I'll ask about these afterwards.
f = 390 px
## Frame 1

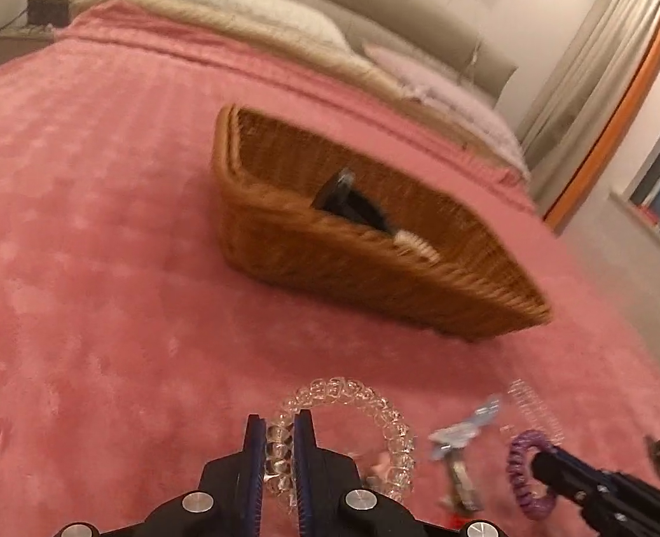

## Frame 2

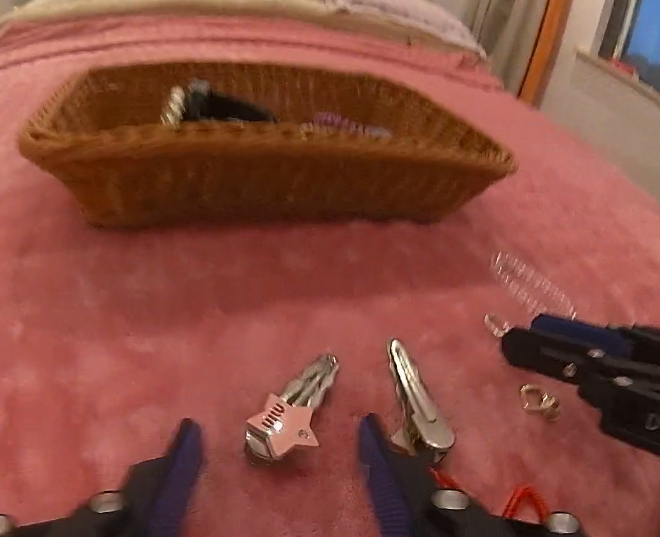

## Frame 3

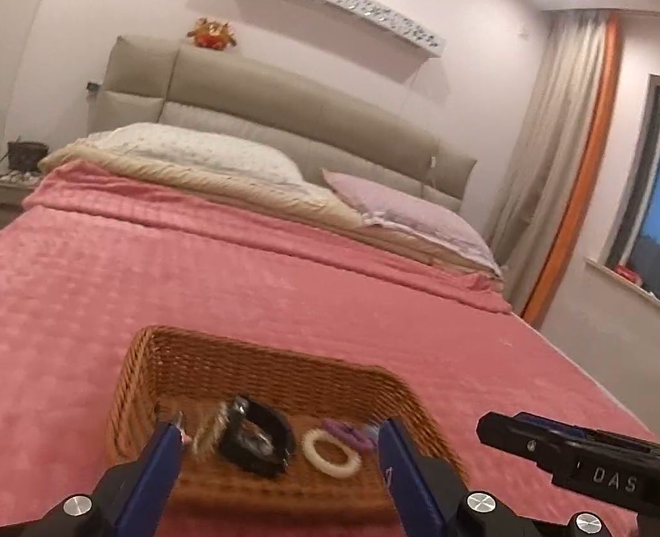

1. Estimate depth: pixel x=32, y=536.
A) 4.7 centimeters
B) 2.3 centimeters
A
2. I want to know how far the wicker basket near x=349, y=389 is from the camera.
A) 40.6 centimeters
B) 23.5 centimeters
A
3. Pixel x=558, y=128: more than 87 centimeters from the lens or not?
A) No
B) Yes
B
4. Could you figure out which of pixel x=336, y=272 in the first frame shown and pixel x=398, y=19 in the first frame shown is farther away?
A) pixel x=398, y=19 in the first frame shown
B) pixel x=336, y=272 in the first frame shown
A
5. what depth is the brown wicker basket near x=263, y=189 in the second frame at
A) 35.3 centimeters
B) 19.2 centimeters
B
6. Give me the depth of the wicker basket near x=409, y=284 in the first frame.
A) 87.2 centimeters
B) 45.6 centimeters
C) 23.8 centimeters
C
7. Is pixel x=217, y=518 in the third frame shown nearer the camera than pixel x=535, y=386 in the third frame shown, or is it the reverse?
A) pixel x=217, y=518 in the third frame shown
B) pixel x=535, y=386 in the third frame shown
A
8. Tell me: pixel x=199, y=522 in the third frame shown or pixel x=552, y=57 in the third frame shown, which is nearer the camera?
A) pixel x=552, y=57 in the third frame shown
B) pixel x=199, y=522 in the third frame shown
B
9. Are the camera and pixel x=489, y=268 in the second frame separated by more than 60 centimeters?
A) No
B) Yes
A
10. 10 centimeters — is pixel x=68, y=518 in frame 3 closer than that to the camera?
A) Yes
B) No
A
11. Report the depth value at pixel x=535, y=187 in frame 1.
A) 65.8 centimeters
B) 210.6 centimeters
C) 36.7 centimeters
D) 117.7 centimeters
B
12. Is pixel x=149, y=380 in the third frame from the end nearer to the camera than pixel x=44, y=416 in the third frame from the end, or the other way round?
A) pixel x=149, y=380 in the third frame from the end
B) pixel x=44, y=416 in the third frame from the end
B
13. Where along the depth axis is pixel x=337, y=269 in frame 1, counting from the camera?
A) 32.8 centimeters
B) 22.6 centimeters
B
